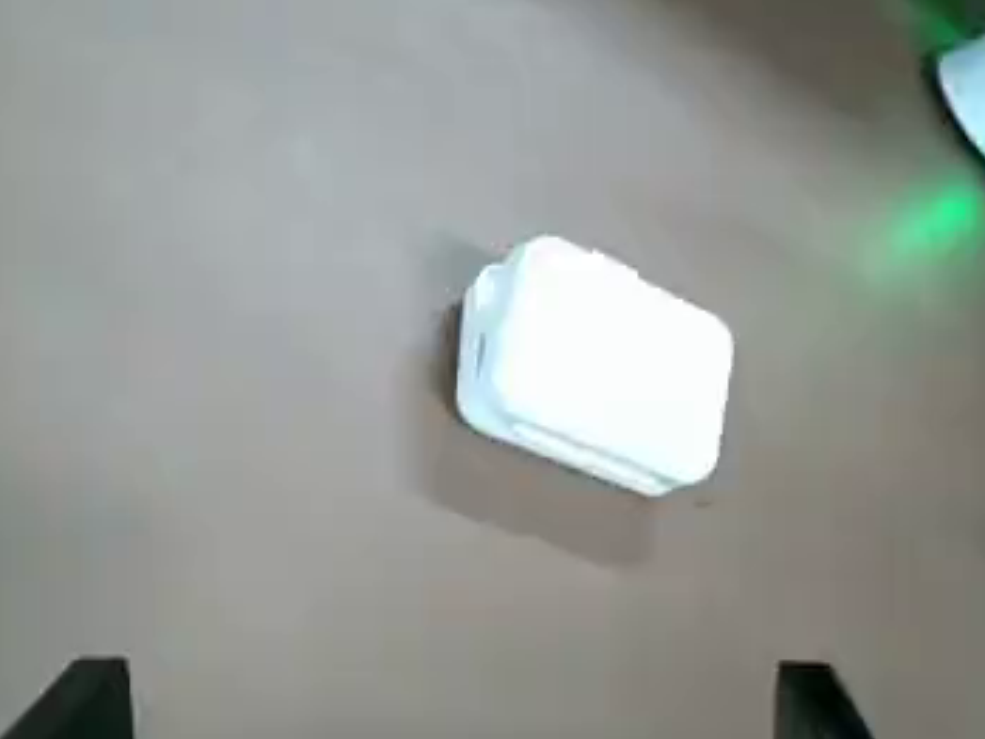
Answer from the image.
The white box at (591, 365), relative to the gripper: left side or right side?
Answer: right
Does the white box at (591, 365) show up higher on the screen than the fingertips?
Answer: yes
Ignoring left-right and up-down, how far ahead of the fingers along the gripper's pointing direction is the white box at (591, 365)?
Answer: approx. 26.4 cm
